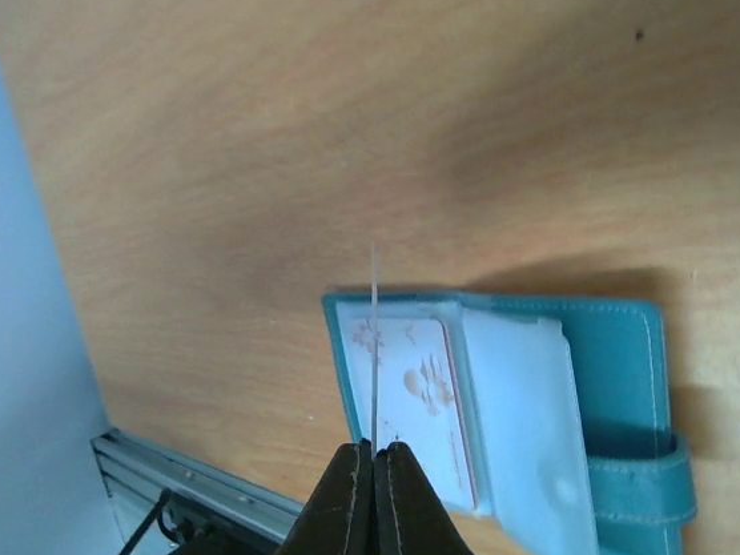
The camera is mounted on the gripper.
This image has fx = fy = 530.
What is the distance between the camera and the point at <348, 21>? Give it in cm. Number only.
21.5
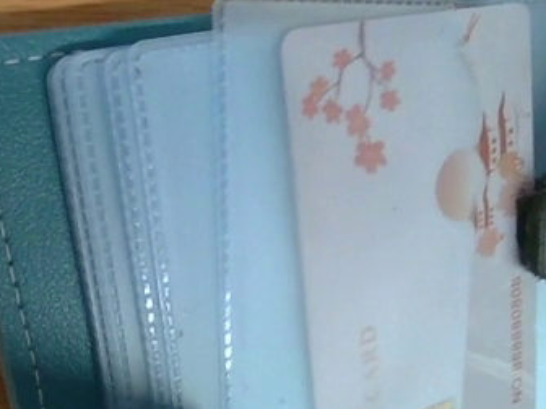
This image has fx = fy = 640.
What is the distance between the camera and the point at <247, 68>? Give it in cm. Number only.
9.1
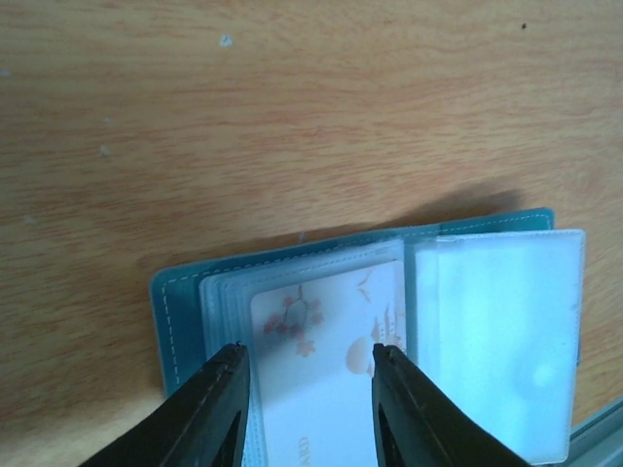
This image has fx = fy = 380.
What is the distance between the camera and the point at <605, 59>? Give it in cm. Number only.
18.4
